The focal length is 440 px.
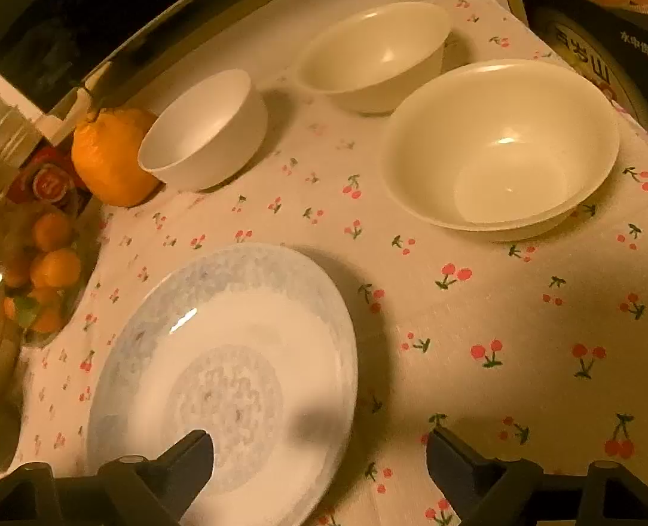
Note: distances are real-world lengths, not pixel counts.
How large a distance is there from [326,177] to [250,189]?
6.1 cm

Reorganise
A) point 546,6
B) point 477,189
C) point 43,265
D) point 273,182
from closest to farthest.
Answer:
point 477,189
point 273,182
point 43,265
point 546,6

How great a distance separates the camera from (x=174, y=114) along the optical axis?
34.9 centimetres

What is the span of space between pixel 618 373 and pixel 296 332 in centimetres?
14.5

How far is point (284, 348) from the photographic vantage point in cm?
21.2

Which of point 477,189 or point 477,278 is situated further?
point 477,189

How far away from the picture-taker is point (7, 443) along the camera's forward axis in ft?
0.970

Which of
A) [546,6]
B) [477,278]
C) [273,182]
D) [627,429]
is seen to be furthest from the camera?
[546,6]

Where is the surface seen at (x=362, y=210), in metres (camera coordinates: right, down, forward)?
(0.021, -0.030, 0.248)

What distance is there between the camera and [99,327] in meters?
0.310

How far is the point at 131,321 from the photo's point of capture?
25.1cm

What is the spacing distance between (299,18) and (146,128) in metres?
0.171

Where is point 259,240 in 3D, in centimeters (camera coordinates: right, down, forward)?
(-3.9, -1.4, 27.5)

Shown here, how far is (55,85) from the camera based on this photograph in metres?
0.322

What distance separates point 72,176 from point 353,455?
1.269 ft

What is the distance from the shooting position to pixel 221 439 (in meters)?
0.202

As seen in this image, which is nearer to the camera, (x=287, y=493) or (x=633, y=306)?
(x=633, y=306)

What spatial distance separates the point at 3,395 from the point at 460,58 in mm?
496

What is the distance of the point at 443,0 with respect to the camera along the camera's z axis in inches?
13.15

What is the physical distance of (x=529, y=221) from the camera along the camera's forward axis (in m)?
0.156

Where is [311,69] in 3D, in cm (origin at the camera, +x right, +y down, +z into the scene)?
(-0.9, -13.8, 29.8)

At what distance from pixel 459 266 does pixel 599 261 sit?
6.5cm

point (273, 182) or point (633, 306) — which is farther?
point (273, 182)
